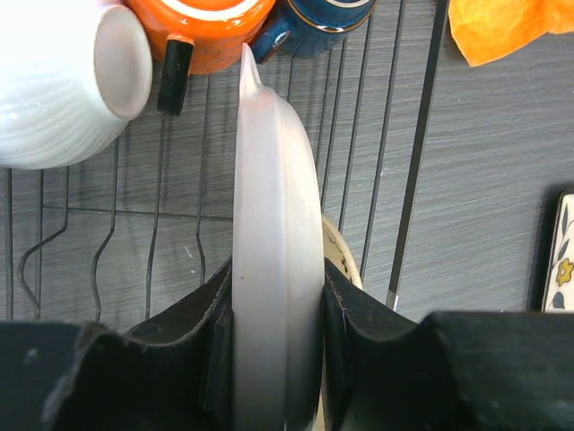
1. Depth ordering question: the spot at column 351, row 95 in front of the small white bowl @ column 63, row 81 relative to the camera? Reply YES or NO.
NO
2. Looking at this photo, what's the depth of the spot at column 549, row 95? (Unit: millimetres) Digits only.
379
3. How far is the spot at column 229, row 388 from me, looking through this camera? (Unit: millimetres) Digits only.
93
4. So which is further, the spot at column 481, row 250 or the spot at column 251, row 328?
spot at column 481, row 250
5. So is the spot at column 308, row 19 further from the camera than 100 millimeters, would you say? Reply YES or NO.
YES
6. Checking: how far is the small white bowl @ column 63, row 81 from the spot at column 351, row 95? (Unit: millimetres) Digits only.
229
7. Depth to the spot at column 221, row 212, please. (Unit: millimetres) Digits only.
298
